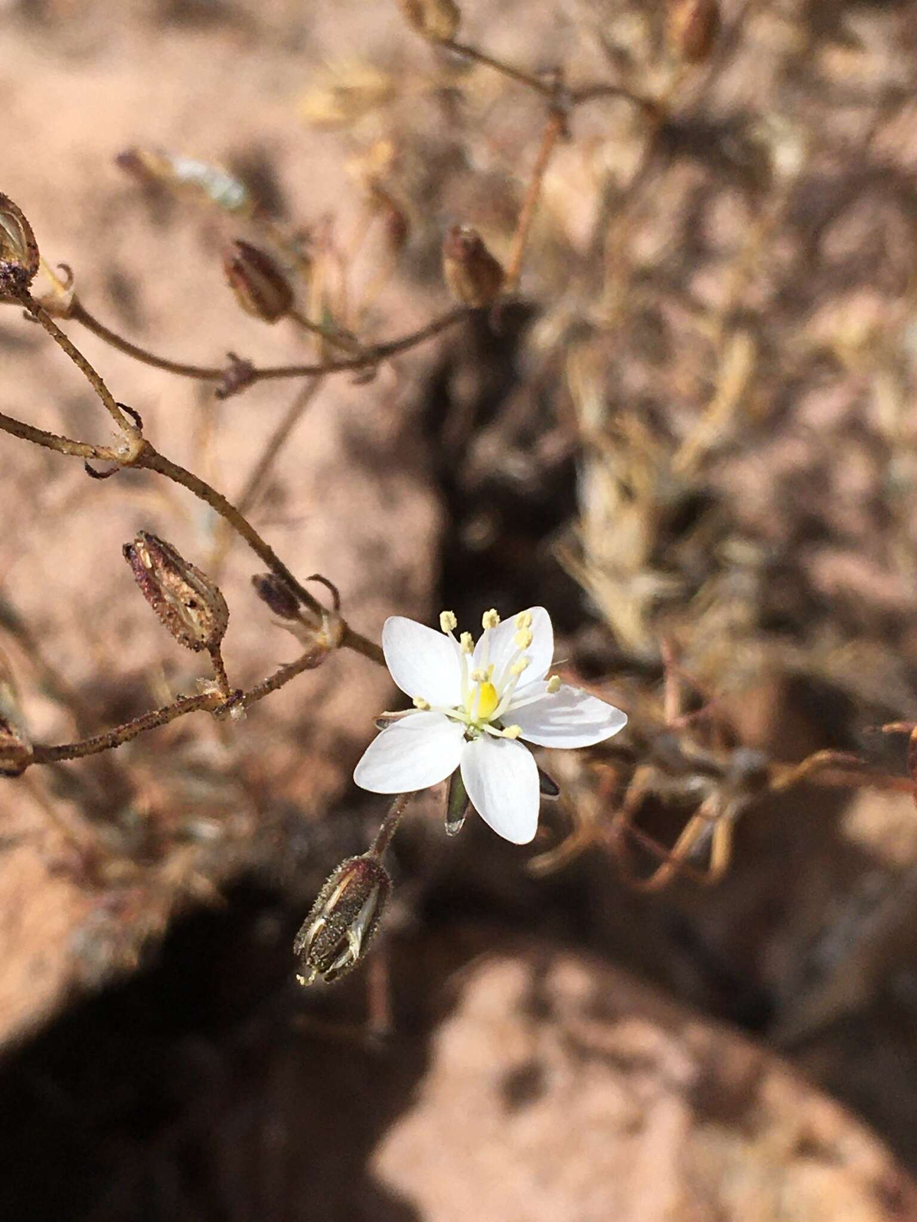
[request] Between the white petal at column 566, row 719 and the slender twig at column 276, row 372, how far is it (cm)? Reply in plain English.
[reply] I get 2.1 centimeters.
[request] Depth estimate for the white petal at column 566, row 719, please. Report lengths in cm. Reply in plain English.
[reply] The white petal at column 566, row 719 sits about 6.8 centimeters away.
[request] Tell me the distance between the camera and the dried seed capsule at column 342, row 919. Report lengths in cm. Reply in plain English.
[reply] Roughly 6.5 centimeters.
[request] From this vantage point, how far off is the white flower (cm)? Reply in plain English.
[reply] 6.8 centimeters or so.
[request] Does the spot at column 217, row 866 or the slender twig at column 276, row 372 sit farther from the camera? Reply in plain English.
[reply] The more distant is the spot at column 217, row 866.
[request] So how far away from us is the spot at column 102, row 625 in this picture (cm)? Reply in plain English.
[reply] The camera is 9.9 centimeters from the spot at column 102, row 625.
